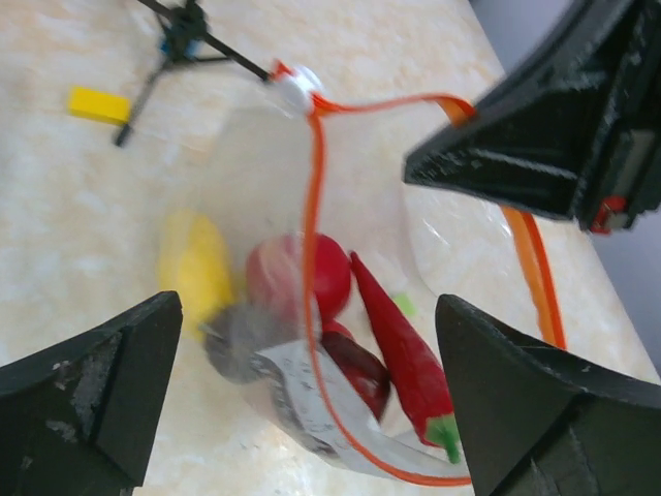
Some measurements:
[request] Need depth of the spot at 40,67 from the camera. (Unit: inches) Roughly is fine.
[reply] 15 in.
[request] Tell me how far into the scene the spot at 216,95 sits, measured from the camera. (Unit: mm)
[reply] Roughly 468 mm.
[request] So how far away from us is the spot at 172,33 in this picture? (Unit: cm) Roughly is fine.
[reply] 39 cm or so.
